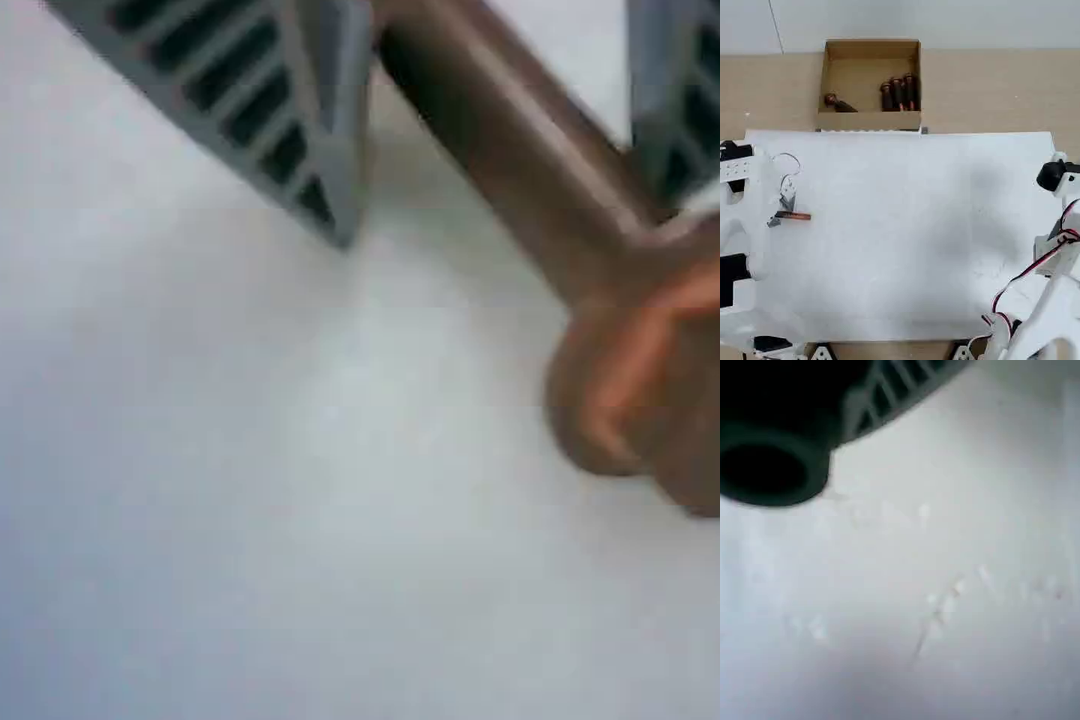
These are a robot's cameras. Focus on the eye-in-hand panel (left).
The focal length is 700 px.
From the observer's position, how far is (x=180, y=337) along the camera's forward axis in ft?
0.44

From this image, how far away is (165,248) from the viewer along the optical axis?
0.416ft

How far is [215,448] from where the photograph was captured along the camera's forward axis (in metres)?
0.15

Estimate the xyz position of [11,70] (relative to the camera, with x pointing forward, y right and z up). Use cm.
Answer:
(11.6, -5.6, 4.7)

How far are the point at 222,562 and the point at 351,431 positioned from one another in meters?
0.05

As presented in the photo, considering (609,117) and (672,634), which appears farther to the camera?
(672,634)

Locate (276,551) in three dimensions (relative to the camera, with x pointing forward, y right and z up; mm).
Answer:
(159, -19, -43)

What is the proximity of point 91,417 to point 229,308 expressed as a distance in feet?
0.13

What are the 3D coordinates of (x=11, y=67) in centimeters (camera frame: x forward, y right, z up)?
(11.6, -5.6, 4.7)

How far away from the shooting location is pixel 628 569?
15.4 centimetres

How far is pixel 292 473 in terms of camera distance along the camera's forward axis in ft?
0.49

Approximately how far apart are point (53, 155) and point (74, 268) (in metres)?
0.02

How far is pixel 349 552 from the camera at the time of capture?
0.518ft

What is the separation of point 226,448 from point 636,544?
9.1 cm

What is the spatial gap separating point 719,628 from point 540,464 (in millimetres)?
65

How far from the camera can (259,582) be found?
0.539ft

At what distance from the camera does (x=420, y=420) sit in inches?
5.51

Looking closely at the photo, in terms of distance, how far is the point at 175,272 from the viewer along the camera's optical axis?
0.13m

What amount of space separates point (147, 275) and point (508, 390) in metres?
0.07

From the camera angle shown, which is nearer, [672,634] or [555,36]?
[555,36]
